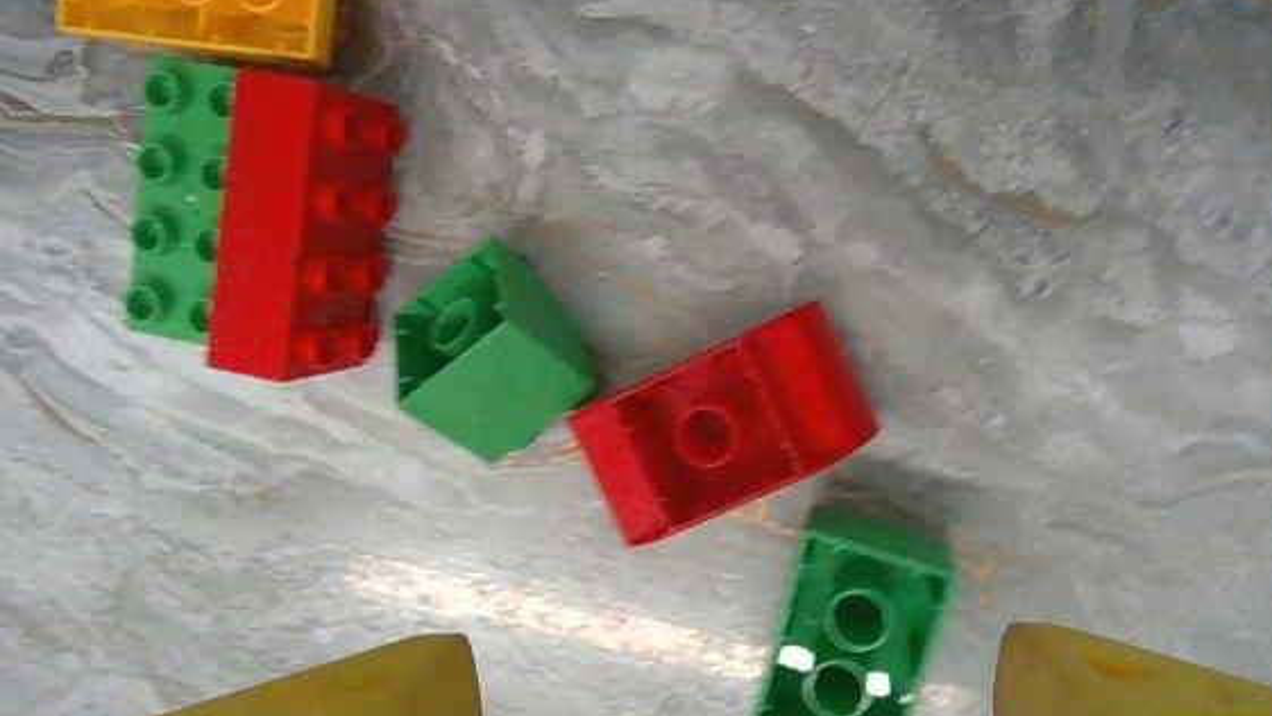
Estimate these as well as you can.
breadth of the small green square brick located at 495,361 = 41 millimetres
